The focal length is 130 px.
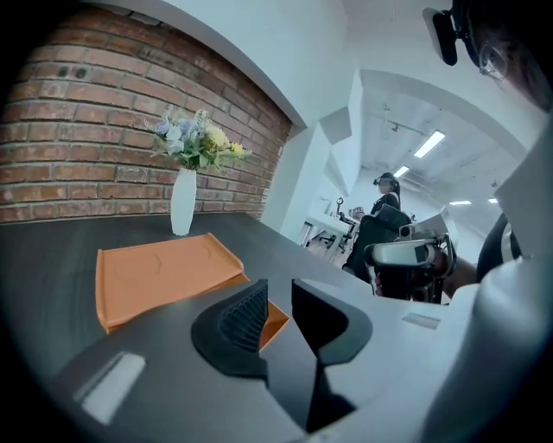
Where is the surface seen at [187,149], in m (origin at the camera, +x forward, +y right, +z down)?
(0.267, -0.229, -0.176)

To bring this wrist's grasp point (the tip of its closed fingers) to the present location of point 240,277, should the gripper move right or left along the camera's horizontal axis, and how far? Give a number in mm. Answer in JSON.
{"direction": "left", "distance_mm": 83}

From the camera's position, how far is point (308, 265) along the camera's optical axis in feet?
1.56

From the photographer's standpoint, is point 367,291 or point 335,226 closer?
point 367,291

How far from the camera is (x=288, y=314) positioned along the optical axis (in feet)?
0.83

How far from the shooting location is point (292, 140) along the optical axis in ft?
2.70

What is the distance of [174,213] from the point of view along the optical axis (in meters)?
0.33

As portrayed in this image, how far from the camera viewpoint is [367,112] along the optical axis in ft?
6.06

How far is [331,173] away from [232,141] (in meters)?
1.86

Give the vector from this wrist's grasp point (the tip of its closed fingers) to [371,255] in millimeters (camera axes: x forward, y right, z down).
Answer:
(18, 99, -11)

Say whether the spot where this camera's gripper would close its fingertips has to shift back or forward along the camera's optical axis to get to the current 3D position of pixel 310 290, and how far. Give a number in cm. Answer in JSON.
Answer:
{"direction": "back", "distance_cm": 3.1}

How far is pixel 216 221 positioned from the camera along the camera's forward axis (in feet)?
1.85

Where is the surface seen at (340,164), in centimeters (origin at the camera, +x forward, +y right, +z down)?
(166.0, 86.5, -76.1)

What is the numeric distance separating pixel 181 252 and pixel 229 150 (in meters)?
0.30

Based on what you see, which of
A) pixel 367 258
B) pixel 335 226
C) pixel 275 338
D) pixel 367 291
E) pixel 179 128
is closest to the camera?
pixel 367 258

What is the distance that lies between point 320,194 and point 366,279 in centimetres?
136.4

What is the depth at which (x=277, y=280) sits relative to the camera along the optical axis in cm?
35.0

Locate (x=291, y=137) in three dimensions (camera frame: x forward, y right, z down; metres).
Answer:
(0.824, 0.093, -0.572)

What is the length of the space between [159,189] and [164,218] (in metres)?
0.11

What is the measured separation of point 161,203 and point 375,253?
2.127 feet

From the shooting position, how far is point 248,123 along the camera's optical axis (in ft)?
1.86

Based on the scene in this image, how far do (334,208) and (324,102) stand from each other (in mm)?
2896

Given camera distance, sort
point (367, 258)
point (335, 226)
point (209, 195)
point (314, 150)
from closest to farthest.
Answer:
point (367, 258), point (209, 195), point (314, 150), point (335, 226)

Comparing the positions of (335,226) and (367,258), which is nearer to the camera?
(367,258)

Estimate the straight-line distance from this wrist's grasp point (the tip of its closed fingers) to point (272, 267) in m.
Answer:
0.30

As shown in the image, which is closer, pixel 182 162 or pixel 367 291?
pixel 182 162

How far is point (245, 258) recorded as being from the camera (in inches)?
15.67
